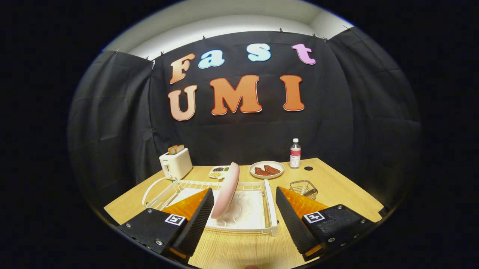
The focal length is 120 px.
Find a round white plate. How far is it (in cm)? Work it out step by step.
Position in the image: (260, 164)
Endpoints: (249, 169), (284, 169)
Span in pixels = 284 - 249 = 35 px
True span ≈ 20.1 cm
Depth = focal length · true span / span in pixels = 120 · 20.1 / 35 = 68.9 cm
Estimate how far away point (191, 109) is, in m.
0.85
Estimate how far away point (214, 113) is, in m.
0.84
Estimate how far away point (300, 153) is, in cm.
64.3
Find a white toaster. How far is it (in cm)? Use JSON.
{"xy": [177, 166], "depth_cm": 59.0}
